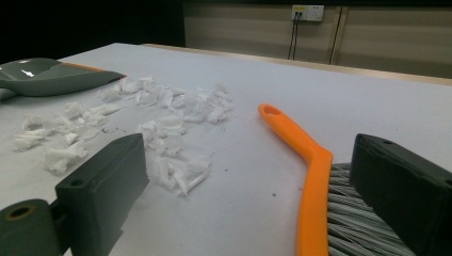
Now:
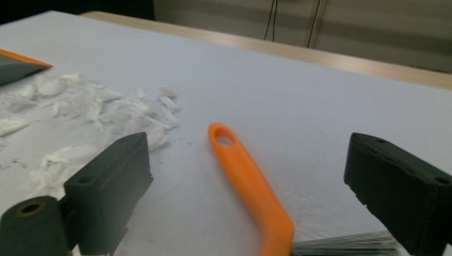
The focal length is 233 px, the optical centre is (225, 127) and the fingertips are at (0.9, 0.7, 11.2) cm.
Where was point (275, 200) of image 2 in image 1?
[315, 147]
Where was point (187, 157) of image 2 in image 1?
[242, 126]
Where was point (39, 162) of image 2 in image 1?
[135, 129]
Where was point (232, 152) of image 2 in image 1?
[279, 118]
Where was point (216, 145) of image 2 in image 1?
[266, 115]
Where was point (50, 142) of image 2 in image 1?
[138, 118]
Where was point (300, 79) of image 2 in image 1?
[326, 81]
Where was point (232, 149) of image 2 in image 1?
[279, 117]
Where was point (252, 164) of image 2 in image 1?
[295, 127]
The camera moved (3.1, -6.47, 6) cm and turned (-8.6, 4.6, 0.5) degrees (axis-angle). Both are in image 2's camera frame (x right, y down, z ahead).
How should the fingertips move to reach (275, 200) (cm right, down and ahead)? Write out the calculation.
In image 1: (315, 147)
Lens distortion: small
With the camera's turn undone = (315, 147) rotated by (8.6, -4.6, -0.5) degrees = (294, 111)
Parallax in y = 111 - 200 = -89 px
Pixels from centre = 111 - 127 = -16 px
Depth = (focal length · move down - pixels from centre · move ahead) / parallax = (233 · (-6.47) - (-16) · 6) / (-89) = (-1507.51 - (-96)) / (-89) = -1411.51 / (-89) = 15.9 cm
Right of the camera = (x - centre x) · depth / focal length = (275 - 225) · 15.9 / 233 = 3.4 cm
Down from the camera = (y - centre y) · depth / focal length = (200 - 127) · 15.9 / 233 = 5.0 cm
From the fingertips = (right, down, depth) - fingertips = (3.4, 5.0, 15.9) - (0.9, 0.7, 11.2) = (2.5, 4.3, 4.7) cm
Between the fingers? no
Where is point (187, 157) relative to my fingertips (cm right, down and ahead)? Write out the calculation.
In image 1: (242, 126)
Lens distortion: small
With the camera's turn undone = (242, 126) rotated by (8.6, -4.6, -0.5) degrees = (223, 91)
Parallax in y = 91 - 157 = -66 px
Pixels from centre = 91 - 127 = -36 px
Depth = (focal length · move down - pixels from centre · move ahead) / parallax = (233 · (-6.47) - (-36) · 6) / (-66) = (-1507.51 - (-216)) / (-66) = -1291.51 / (-66) = 19.6 cm
Right of the camera = (x - centre x) · depth / focal length = (187 - 225) · 19.6 / 233 = -3.2 cm
Down from the camera = (y - centre y) · depth / focal length = (157 - 127) · 19.6 / 233 = 2.5 cm
From the fingertips = (right, down, depth) - fingertips = (-3.2, 2.5, 19.6) - (0.9, 0.7, 11.2) = (-4.1, 1.8, 8.4) cm
Between the fingers? no
